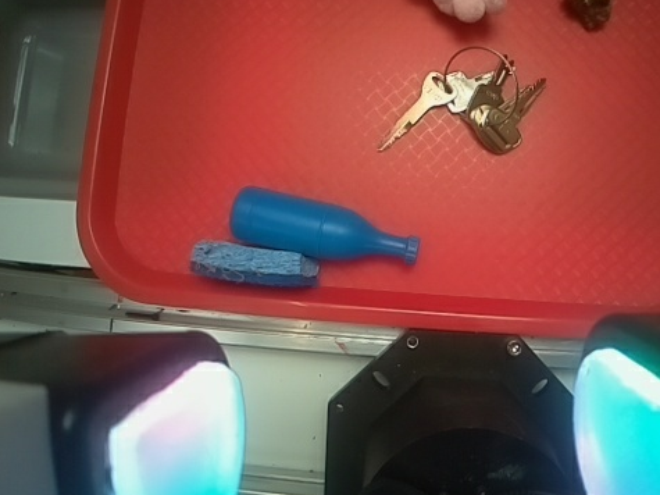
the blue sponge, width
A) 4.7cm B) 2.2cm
B
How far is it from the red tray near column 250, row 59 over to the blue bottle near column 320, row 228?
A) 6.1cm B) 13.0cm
B
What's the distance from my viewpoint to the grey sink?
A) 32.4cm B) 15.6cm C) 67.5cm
A
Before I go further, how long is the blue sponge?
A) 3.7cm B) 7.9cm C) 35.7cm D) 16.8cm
B
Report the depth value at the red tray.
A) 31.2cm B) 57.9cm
A
